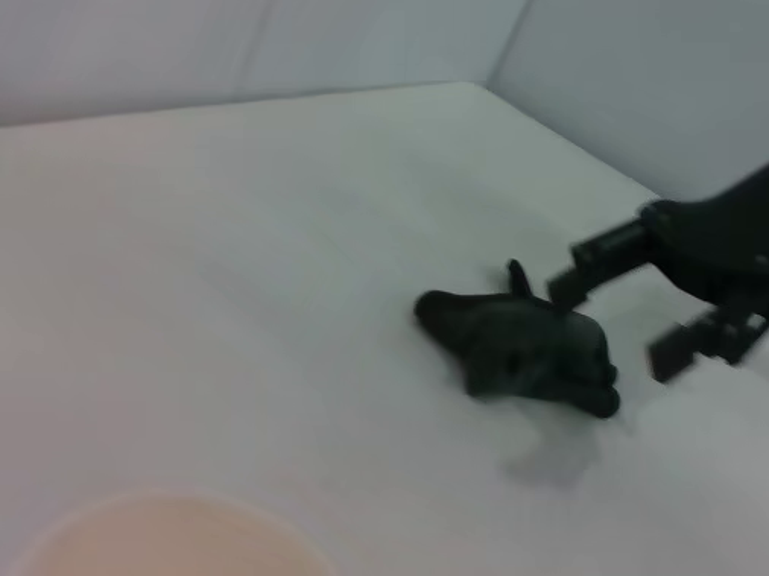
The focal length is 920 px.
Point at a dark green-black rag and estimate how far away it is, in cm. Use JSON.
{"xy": [525, 350], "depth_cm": 46.8}
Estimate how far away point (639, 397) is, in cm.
53.4
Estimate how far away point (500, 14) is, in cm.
90.5
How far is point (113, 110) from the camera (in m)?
0.545
